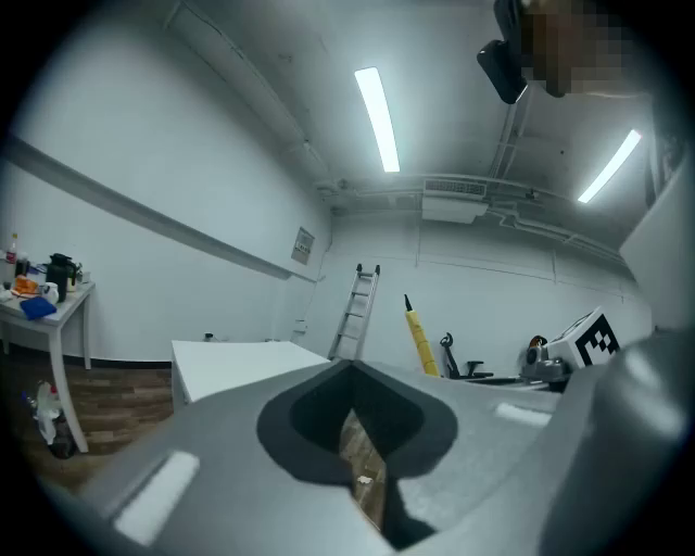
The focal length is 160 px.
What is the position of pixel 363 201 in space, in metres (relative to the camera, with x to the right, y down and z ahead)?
(0.277, -1.557, 3.087)

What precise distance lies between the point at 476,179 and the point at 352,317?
295.5 cm

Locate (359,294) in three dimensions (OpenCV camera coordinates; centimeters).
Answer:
(18.4, 27.4, 281.3)

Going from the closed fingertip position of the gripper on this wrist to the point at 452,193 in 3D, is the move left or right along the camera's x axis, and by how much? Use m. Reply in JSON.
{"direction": "right", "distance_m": 1.480}

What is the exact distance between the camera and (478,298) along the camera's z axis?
2259mm

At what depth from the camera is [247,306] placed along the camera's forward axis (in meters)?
2.04

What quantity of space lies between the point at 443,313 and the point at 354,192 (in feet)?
8.35

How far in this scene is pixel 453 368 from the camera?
6.146 ft

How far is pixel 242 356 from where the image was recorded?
30.64 inches

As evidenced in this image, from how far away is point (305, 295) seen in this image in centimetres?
306.0

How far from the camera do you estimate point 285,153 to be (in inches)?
78.47

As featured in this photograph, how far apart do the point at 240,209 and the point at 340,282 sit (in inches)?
80.08

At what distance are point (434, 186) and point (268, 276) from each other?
9.193ft

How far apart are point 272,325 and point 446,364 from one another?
9.373 ft

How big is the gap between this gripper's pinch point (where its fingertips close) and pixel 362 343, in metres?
2.74

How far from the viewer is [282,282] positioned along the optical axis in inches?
102.86

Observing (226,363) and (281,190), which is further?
(281,190)

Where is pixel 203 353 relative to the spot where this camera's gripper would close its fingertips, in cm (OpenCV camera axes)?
(-74.7, 32.5, 51.5)

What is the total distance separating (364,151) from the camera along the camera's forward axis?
193.2 centimetres

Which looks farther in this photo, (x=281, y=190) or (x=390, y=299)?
(x=390, y=299)

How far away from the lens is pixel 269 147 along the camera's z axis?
174.6 centimetres

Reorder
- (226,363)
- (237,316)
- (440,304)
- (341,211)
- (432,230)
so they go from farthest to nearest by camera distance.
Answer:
(341,211)
(432,230)
(440,304)
(237,316)
(226,363)

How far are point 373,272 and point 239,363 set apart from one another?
2.52 metres

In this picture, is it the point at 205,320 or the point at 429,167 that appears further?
the point at 429,167

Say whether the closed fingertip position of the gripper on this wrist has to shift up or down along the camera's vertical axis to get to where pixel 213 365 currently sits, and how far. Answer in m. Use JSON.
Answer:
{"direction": "down", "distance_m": 0.342}

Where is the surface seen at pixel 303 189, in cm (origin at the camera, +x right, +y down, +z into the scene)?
(-77.9, -152.6, 252.7)

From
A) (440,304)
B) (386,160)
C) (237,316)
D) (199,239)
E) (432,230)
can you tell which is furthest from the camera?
(432,230)
